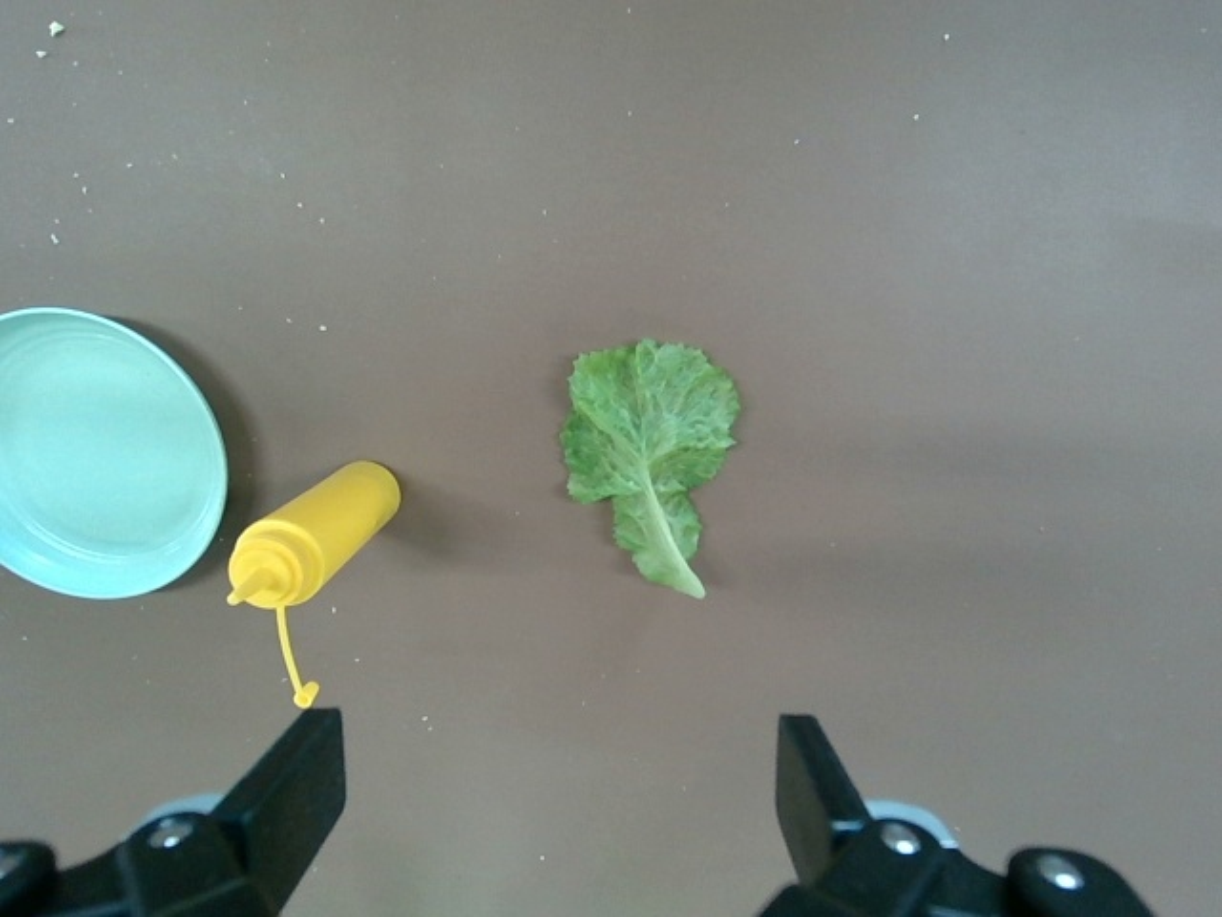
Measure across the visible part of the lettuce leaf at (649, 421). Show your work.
True size: about 13.9 cm
Opposite edges: (624, 548), (665, 342)
Size in pixels = sqrt((665 - 624)^2 + (548 - 342)^2) = 210 px
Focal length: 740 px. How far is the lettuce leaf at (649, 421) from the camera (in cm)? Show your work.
Depth = focal length * true size / size in pixels = 740 * 13.9 / 210 = 49.0 cm
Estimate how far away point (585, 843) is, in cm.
58.5
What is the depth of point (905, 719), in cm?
54.8
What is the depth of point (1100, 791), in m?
0.560
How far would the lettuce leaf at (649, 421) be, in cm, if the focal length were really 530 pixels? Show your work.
Depth = focal length * true size / size in pixels = 530 * 13.9 / 210 = 35.1 cm
